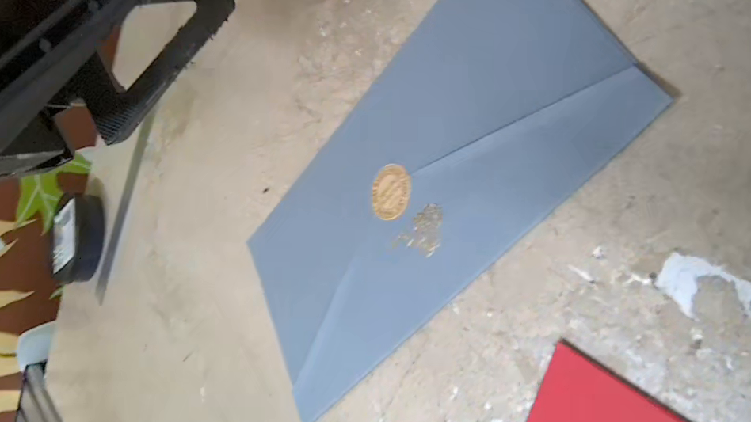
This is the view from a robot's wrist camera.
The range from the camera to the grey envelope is 0.22 metres.
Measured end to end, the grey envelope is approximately 0.22 metres.
